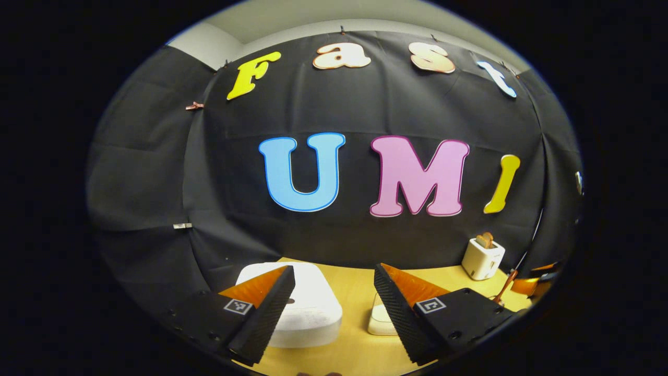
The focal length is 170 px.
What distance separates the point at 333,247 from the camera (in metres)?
0.653

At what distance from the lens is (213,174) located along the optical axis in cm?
67.0

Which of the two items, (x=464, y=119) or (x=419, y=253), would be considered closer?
(x=464, y=119)

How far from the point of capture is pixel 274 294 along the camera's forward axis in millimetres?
88

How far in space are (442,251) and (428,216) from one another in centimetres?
22.3

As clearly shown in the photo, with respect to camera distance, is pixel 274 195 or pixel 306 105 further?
pixel 274 195

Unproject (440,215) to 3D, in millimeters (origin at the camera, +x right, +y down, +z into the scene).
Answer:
(386, 89, 511)

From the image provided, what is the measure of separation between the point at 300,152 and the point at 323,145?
89 millimetres

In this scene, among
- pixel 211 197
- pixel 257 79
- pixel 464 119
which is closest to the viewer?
pixel 464 119

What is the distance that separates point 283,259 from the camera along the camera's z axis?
2.535ft

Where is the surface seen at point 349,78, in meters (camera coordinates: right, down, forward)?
(0.058, -0.467, 0.461)

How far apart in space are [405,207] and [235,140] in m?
0.751

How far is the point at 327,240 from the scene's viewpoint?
2.119 ft

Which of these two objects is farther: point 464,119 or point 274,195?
point 274,195

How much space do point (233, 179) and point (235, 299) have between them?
0.725 metres

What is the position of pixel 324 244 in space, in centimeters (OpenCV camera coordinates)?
(-3.6, 23.7, 65.5)

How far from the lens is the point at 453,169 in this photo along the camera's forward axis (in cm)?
45.4

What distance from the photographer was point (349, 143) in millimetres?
522

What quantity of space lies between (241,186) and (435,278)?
992 millimetres

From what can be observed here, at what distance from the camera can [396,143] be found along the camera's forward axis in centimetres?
48.2

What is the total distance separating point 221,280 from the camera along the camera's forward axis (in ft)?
2.104

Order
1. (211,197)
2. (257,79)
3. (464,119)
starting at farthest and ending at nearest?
(211,197) → (257,79) → (464,119)

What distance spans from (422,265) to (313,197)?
0.572 meters
